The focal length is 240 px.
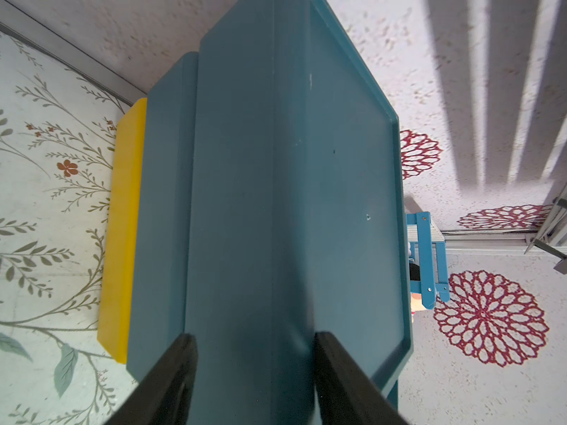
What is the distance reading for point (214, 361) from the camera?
102 mm

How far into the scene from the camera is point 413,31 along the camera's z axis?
0.22m

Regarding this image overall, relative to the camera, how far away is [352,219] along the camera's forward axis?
15.1cm

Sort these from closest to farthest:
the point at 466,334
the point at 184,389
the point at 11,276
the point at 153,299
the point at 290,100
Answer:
the point at 184,389, the point at 290,100, the point at 153,299, the point at 11,276, the point at 466,334

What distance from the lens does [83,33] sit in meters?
0.21

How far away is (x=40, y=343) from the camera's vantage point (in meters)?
0.17

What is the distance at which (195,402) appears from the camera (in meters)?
0.10

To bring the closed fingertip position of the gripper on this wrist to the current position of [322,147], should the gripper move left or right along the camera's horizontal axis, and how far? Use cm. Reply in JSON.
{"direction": "right", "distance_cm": 2.9}

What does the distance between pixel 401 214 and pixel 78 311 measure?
0.30 m

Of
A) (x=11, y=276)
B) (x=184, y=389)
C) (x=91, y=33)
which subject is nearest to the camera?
(x=184, y=389)

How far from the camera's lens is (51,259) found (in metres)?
0.18

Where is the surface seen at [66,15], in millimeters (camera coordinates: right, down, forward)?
(-194, -166, 193)

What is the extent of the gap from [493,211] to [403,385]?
20.58 inches

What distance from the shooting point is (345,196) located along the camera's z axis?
0.474 feet

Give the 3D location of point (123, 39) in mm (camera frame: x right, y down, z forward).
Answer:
(-155, -158, 215)

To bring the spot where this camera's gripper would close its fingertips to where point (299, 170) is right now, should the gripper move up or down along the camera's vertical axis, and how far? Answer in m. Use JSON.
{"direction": "up", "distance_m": 0.065}

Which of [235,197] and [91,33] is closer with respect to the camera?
[235,197]

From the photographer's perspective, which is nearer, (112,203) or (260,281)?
(260,281)

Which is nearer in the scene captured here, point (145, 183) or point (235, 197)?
point (235, 197)

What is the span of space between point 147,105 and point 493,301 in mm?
900

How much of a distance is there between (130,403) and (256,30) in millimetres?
140

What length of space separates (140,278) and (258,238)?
0.11 m

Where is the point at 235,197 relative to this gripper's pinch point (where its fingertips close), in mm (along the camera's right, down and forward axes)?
(-13, -56, 12)

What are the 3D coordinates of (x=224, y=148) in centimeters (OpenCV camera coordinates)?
(-3.0, -3.0, 11.7)

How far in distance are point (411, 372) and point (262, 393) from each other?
851 millimetres

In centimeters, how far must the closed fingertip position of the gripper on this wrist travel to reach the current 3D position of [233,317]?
1.5

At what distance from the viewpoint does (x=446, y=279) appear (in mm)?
731
